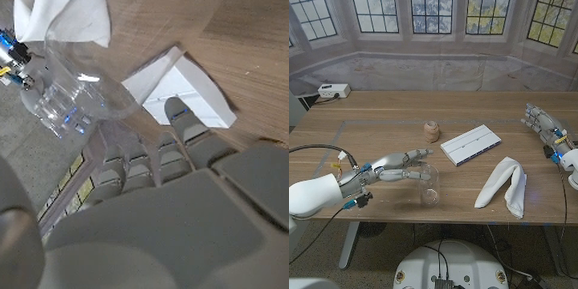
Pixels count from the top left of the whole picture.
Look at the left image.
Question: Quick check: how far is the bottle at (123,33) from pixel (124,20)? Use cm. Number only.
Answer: 0.6

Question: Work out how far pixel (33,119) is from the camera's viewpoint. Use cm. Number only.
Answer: 100.1

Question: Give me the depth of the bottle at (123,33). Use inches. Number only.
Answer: 5.7

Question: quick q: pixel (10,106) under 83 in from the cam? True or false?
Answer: True

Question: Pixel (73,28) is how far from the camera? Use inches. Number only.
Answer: 5.3

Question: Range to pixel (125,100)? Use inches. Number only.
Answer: 6.1

